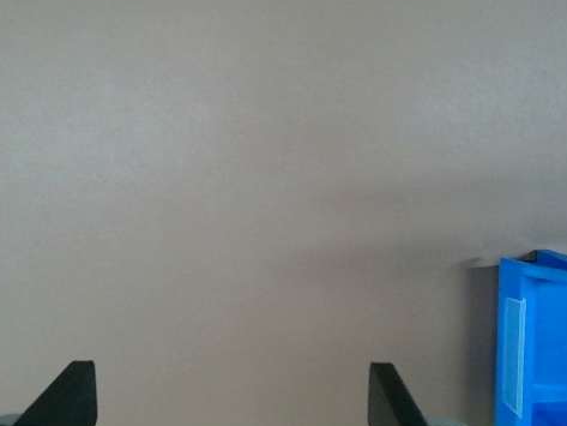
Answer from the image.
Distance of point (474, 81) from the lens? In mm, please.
About 609 millimeters from the camera.
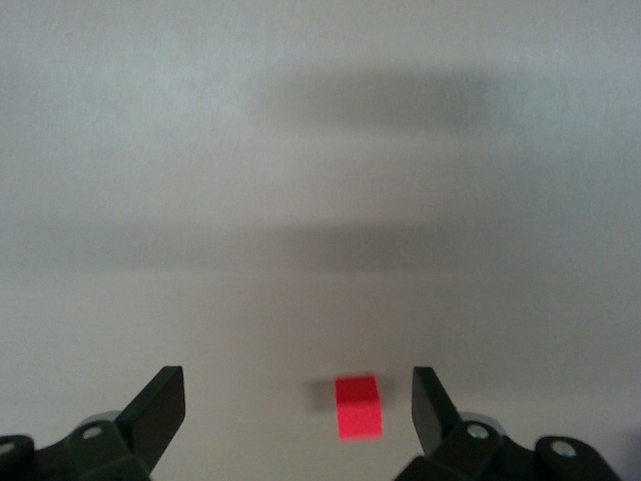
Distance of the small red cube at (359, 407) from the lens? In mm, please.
About 305 millimeters from the camera.
